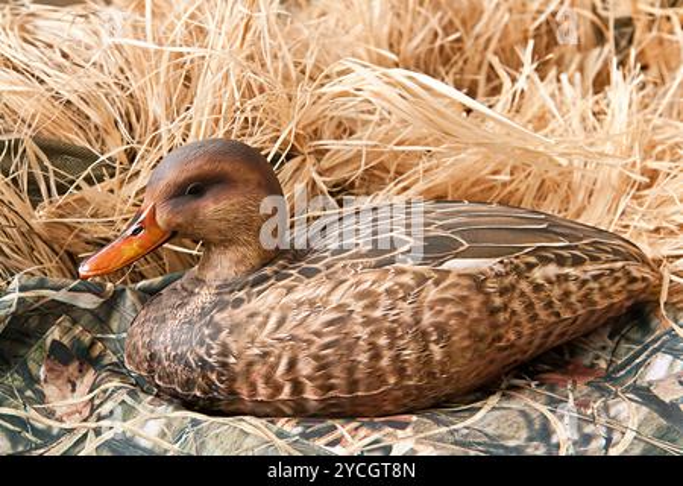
Looking at this picture, how long is the duck decoy?
~39.0 cm.
Can I get the width of the duck decoy?
~13.6 cm.
Can you tell how far the duck decoy is from the camera?
~103.6 cm.
